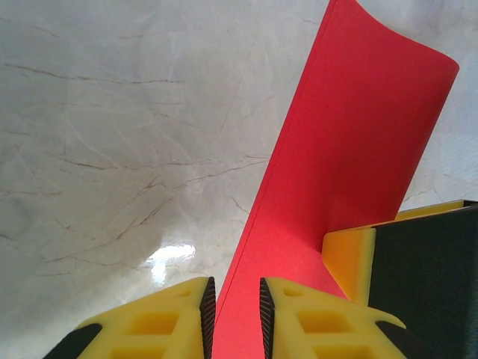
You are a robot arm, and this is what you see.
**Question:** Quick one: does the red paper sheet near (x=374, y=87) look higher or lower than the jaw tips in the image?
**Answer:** higher

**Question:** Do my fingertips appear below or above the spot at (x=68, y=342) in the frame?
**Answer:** above

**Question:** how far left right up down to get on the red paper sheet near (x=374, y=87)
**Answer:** 2.8 inches right, 1.9 inches up

